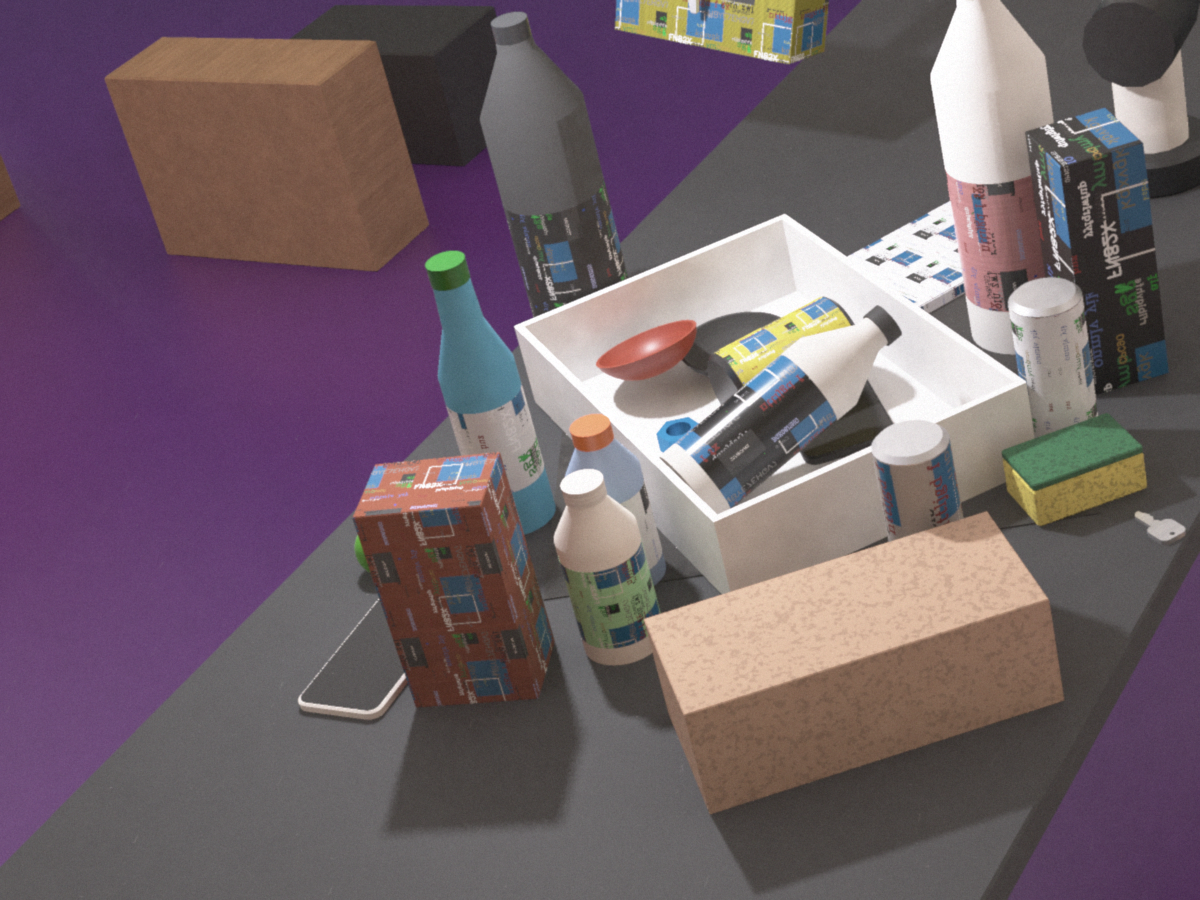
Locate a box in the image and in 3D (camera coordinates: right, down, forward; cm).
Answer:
[455,580], at (-9.9, 8.9, 160.2)

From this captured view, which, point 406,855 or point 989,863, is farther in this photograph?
point 406,855

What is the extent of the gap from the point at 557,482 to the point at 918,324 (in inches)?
12.33

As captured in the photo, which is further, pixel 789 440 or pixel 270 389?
pixel 270 389

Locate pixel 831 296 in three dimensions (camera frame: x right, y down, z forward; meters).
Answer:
(0.196, -0.130, 1.984)

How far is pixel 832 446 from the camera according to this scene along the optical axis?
1817 millimetres

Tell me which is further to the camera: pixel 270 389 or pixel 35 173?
pixel 35 173

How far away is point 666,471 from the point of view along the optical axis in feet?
5.640

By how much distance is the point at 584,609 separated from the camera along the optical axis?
1644 mm

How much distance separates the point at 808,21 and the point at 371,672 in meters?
0.794

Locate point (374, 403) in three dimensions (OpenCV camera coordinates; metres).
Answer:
(-0.368, -0.076, 3.825)

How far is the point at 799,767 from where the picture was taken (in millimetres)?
1502

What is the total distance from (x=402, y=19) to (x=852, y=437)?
2.966m

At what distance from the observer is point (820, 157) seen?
228.0cm

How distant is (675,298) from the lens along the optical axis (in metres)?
2.008

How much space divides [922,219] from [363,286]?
221.8 cm

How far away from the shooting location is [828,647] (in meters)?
1.488

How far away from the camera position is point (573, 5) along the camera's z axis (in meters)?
5.140
